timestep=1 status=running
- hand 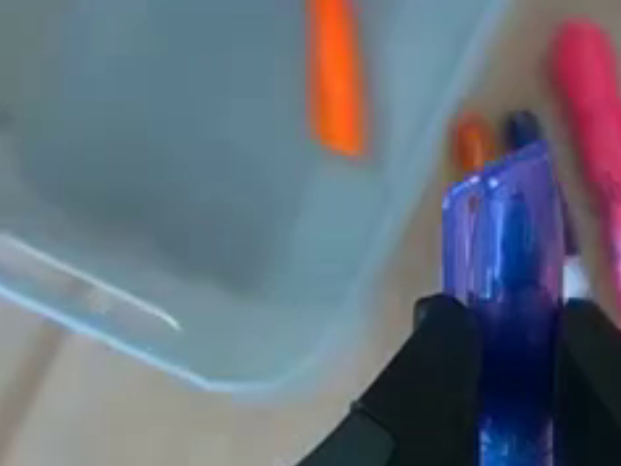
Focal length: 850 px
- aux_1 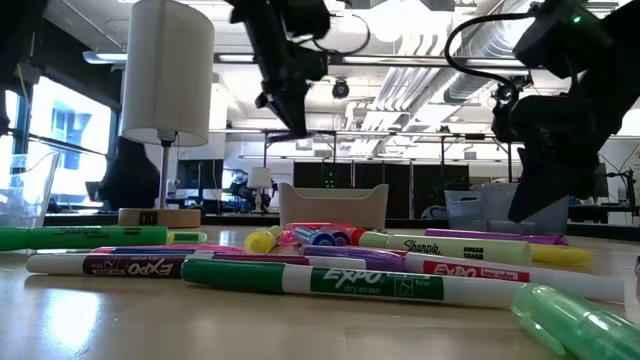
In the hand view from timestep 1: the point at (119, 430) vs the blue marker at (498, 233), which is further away Farther: the point at (119, 430)
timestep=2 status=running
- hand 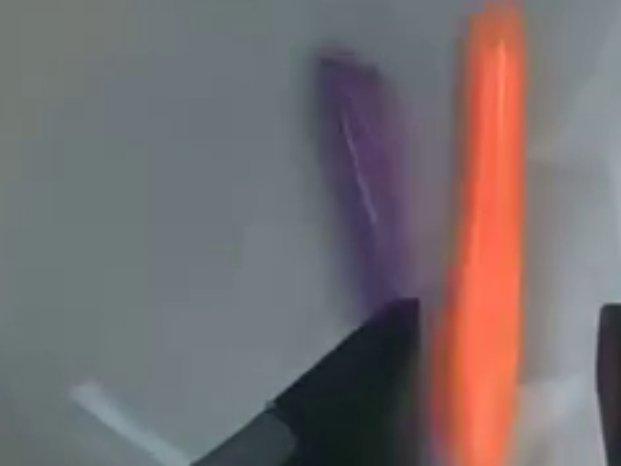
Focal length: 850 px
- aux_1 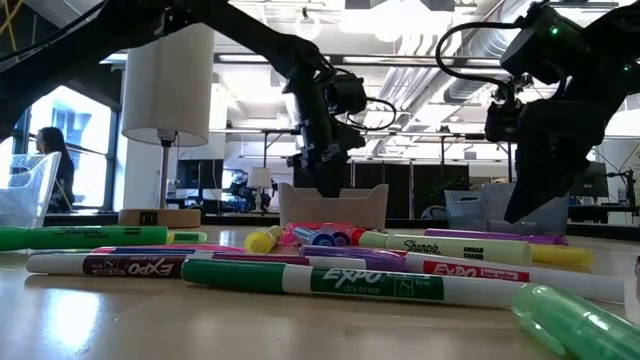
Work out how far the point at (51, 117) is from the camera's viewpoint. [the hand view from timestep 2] Estimated at 155 mm.
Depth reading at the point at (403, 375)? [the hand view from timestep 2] 84 mm, roughly.
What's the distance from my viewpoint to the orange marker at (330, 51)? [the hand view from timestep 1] Its depth is about 258 mm.
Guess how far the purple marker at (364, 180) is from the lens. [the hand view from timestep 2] Around 151 mm.
